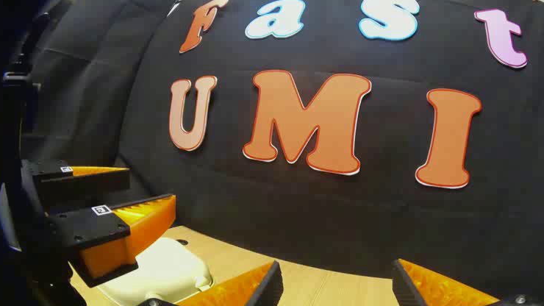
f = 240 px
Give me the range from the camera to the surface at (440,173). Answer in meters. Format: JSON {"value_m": 0.476}
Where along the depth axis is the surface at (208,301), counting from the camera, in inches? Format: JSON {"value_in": 3.6}
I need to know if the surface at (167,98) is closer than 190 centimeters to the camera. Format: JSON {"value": true}
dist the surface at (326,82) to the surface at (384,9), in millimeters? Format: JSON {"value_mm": 320}
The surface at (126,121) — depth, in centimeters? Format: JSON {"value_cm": 102.1}
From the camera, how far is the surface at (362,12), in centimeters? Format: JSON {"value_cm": 55.9}
